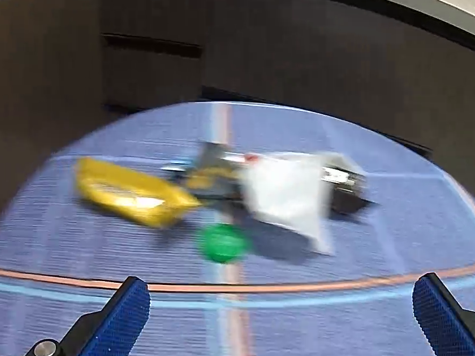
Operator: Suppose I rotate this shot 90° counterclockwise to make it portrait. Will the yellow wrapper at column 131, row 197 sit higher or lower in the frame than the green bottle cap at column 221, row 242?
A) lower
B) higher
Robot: A) lower
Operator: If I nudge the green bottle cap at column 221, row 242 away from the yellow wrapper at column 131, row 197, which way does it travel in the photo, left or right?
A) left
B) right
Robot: B) right
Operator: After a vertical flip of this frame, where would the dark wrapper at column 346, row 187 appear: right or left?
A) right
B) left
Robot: A) right
